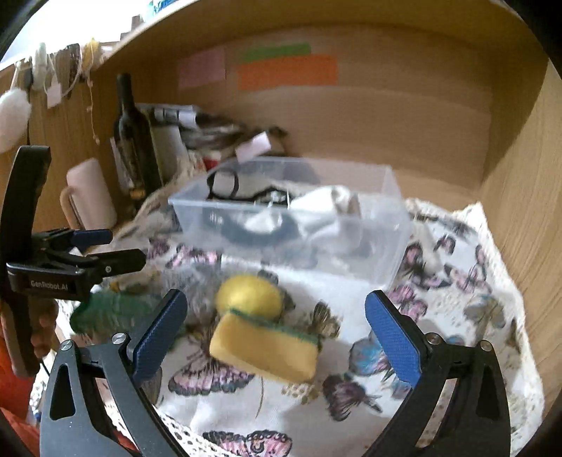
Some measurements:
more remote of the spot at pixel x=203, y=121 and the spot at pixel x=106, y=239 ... the spot at pixel x=203, y=121
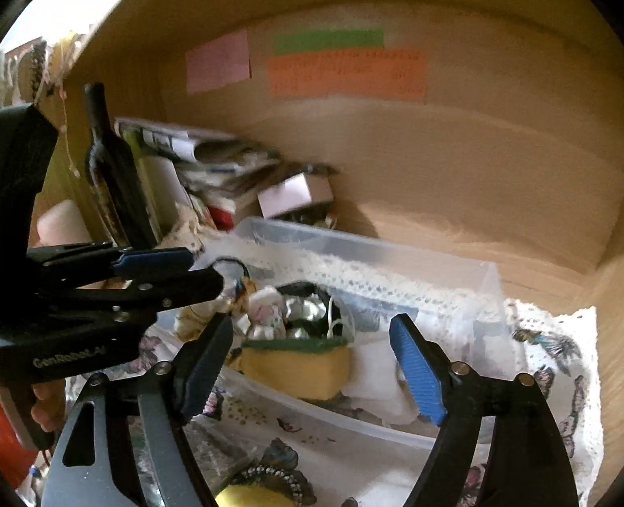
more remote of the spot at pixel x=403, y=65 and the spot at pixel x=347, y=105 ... the spot at pixel x=347, y=105
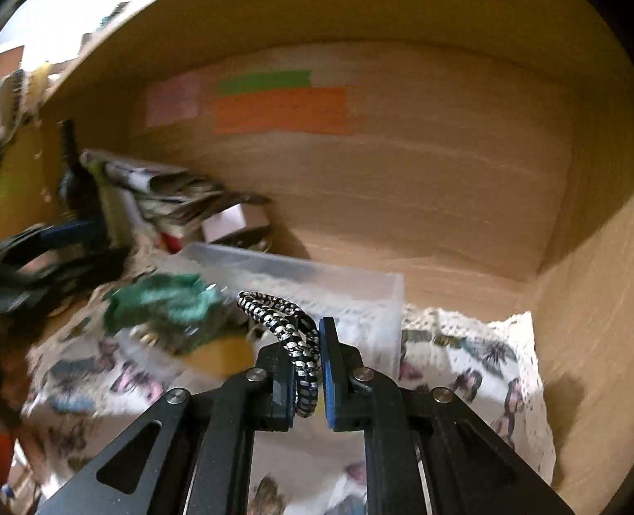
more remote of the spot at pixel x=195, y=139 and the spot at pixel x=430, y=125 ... the spot at pixel x=195, y=139
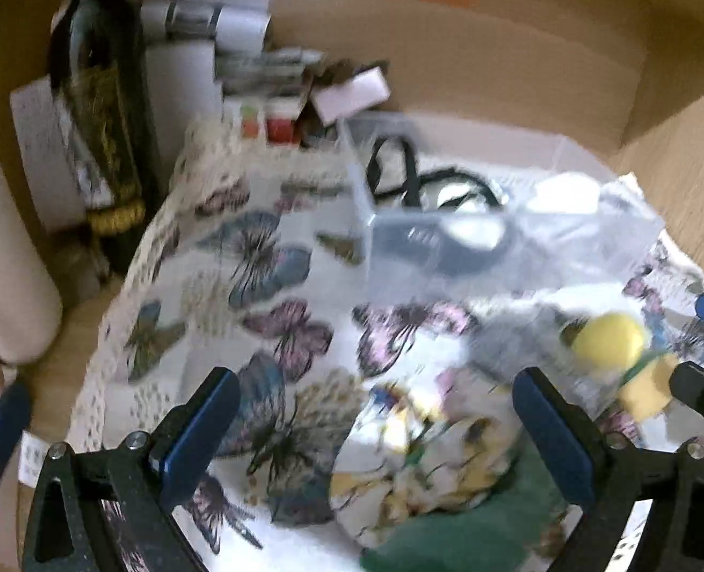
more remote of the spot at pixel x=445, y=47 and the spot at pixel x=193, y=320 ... the spot at pixel x=445, y=47
